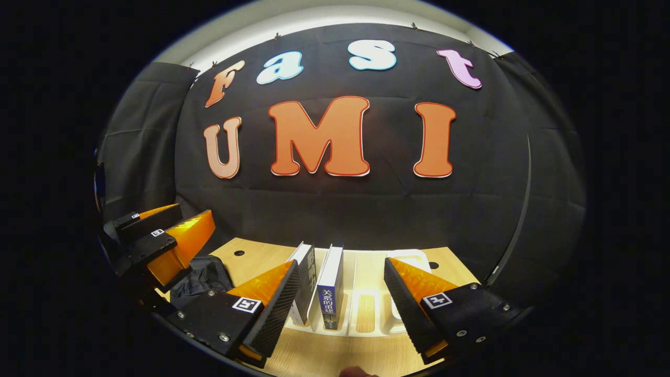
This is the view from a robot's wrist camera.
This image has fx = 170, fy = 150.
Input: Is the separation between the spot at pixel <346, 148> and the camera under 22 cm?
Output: No.
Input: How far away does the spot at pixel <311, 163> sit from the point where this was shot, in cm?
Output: Approximately 57.1 cm.
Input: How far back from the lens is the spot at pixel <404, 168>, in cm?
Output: Approximately 53.9 cm.
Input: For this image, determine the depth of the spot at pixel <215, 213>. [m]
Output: Approximately 0.748 m.
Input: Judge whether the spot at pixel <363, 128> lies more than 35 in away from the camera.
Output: No.
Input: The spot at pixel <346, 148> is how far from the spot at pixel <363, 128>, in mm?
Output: Approximately 95 mm.
